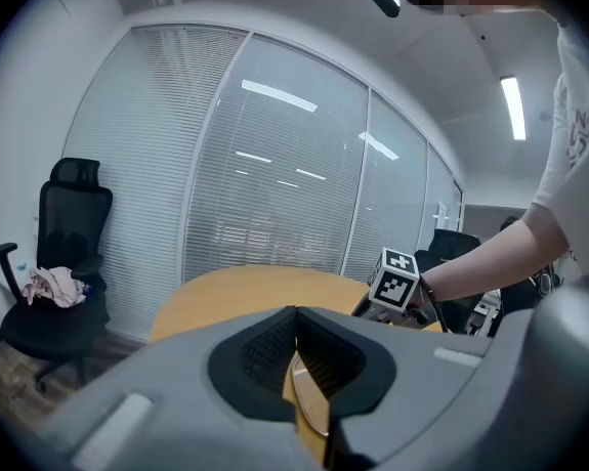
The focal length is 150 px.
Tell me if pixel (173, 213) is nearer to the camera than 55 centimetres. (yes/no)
No

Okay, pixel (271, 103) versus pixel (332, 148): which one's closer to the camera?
Pixel (271, 103)

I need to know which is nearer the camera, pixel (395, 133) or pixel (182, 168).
Pixel (182, 168)

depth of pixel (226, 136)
Approximately 76.0 centimetres

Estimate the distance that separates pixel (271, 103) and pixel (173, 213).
Approximately 90.0 centimetres

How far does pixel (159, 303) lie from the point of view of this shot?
Approximately 76.1 centimetres

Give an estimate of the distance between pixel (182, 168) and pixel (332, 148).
Approximately 96.6 centimetres

